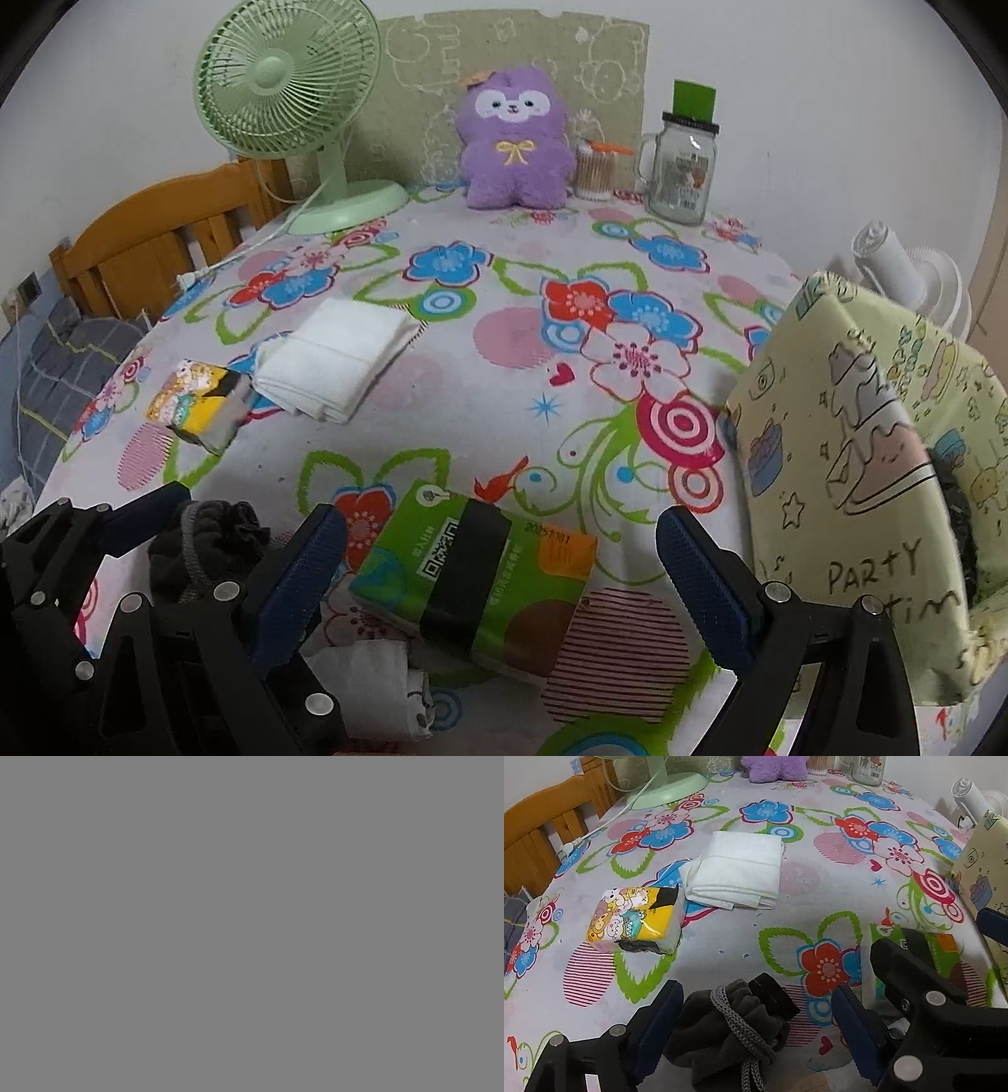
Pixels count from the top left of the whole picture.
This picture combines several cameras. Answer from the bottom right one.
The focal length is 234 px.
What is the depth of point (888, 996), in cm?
7.7
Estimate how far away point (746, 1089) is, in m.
0.08
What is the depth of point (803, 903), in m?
0.18
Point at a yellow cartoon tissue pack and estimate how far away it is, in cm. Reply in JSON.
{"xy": [636, 918], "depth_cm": 14.7}
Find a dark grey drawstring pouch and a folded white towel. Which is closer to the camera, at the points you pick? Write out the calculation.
Dark grey drawstring pouch: pixel (730, 1039), depth ≈ 9.0 cm
Folded white towel: pixel (738, 869), depth ≈ 17.7 cm
Compare the depths: 9.0 < 17.7
Closer to the camera: dark grey drawstring pouch
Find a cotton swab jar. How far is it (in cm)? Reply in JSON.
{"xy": [818, 757], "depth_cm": 41.1}
